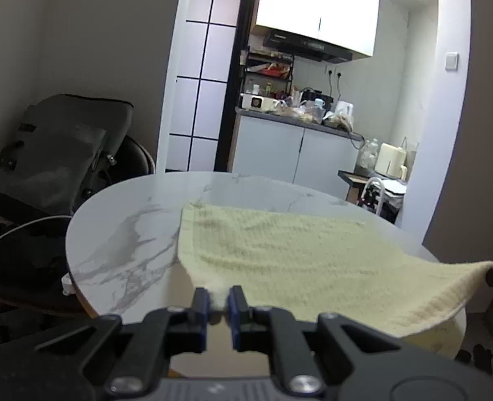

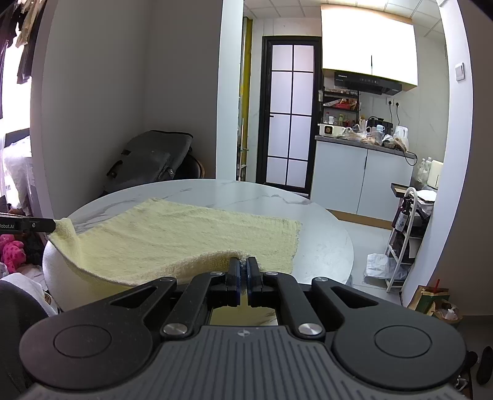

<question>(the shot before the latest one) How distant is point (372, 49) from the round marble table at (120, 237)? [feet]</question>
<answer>About 8.2 feet.</answer>
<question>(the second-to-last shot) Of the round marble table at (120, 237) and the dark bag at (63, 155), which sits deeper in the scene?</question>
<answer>The dark bag.</answer>
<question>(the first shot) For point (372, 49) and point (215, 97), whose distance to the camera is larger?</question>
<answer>Point (215, 97).</answer>
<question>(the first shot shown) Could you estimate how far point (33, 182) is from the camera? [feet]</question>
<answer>About 2.1 feet.</answer>
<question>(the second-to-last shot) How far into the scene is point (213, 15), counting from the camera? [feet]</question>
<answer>About 7.6 feet.</answer>
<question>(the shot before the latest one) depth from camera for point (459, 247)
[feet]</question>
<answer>About 4.0 feet.</answer>
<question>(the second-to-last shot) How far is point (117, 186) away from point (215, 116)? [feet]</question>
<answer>About 7.5 feet.</answer>
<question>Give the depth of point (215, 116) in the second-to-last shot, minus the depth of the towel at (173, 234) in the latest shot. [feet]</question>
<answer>7.5 feet.</answer>
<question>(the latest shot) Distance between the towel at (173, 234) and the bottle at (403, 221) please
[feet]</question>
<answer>About 4.1 feet.</answer>
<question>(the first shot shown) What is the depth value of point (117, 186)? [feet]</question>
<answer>About 1.6 feet.</answer>
